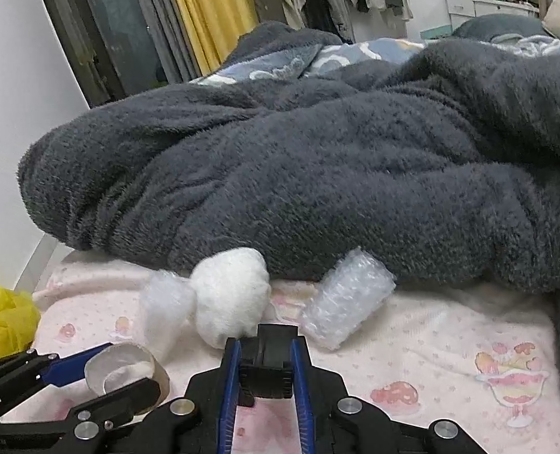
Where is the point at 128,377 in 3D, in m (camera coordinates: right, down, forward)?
(-0.102, 0.099, 0.180)

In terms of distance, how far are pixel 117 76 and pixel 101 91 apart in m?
0.194

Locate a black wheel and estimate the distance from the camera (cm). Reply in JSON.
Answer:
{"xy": [266, 371], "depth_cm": 10.6}

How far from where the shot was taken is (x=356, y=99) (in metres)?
0.260

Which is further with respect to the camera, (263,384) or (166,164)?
(166,164)

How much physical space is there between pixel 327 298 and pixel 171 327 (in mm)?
101

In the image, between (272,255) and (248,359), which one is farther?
(272,255)

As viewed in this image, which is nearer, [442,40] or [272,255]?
[272,255]

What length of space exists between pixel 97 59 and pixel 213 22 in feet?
3.238

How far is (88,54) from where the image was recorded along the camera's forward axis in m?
1.796

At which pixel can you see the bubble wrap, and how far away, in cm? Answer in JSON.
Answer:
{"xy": [344, 302], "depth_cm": 18.7}

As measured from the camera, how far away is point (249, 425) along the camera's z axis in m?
0.158

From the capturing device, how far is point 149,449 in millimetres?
55

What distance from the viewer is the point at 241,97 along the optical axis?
0.409 m

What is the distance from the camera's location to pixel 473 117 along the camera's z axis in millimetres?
235

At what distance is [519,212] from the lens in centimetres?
16.7

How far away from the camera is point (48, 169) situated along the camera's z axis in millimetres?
260

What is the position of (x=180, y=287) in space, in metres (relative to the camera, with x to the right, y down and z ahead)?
(-0.065, 0.039, 0.200)

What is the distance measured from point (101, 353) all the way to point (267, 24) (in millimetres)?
785
